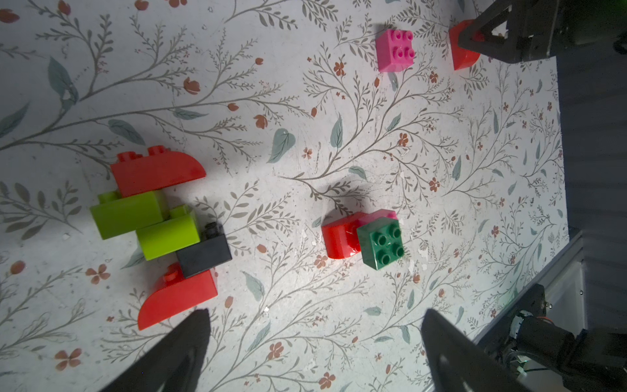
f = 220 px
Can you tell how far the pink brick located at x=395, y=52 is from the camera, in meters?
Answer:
About 0.223m.
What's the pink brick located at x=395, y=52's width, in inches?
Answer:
Something like 1.5in.
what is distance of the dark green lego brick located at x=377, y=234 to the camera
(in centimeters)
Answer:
17.7cm, roughly.
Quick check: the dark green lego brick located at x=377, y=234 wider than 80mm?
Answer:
No.
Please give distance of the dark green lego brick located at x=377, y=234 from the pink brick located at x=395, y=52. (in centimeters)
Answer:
It's about 17.5cm.
